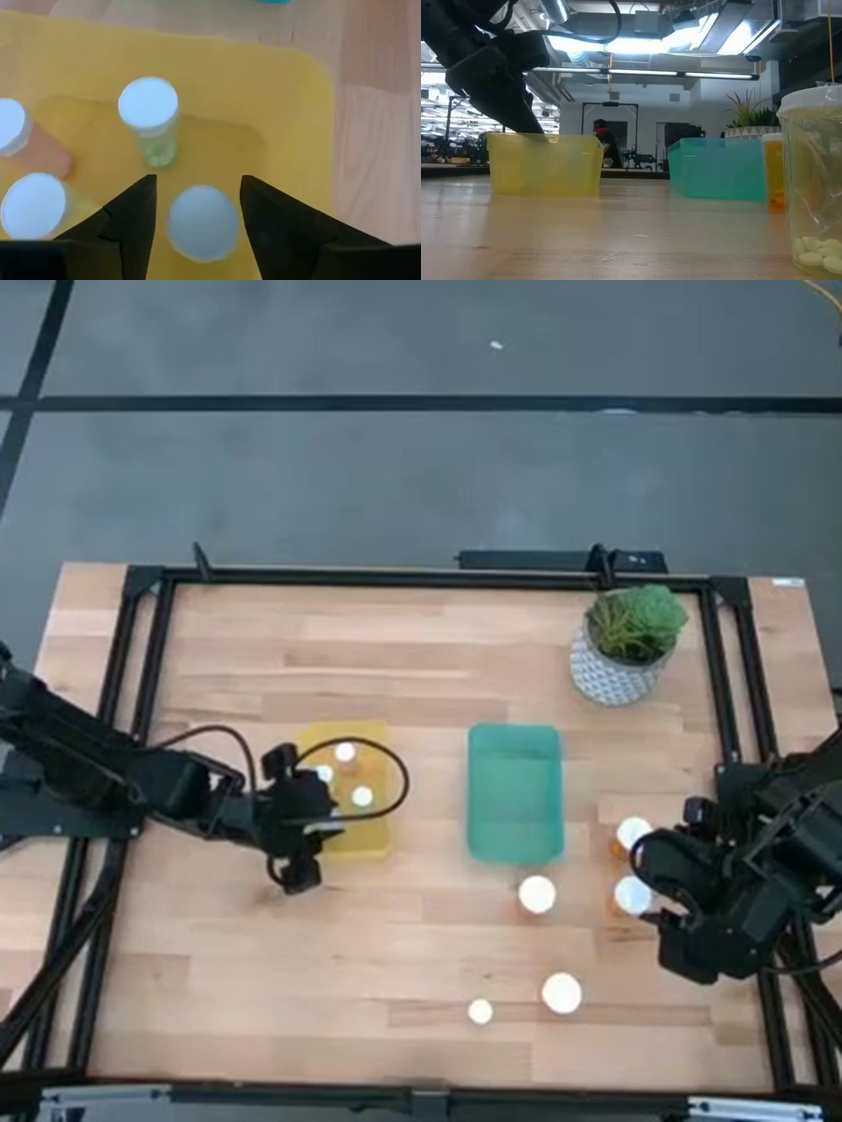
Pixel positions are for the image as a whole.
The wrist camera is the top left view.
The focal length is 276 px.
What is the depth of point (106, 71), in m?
0.166
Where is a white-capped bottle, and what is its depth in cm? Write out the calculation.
Pixel: (201, 223)
Opposite edges: (203, 186), (203, 262)
Span in pixels = 262 - 186 = 76 px
Physical span ≈ 2.5 cm
Depth = focal length * physical span / span in pixels = 276 * 2.5 / 76 = 9.1 cm
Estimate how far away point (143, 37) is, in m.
0.135
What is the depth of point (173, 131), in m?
0.135
